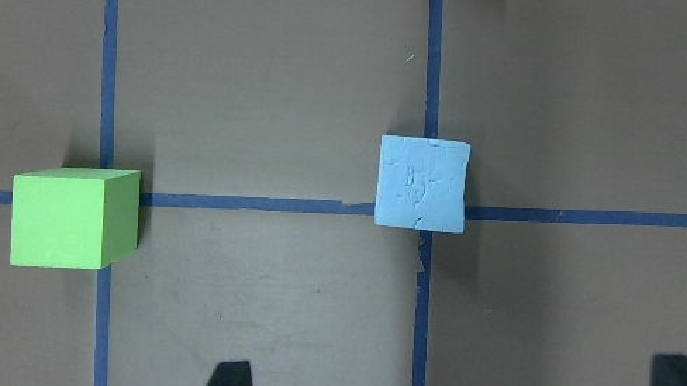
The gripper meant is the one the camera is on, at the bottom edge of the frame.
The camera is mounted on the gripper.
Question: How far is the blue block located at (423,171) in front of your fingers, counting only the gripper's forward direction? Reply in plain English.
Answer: Measured along the approach axis, the fingertips are short of the blue block located at (423,171) by 0.27 m.

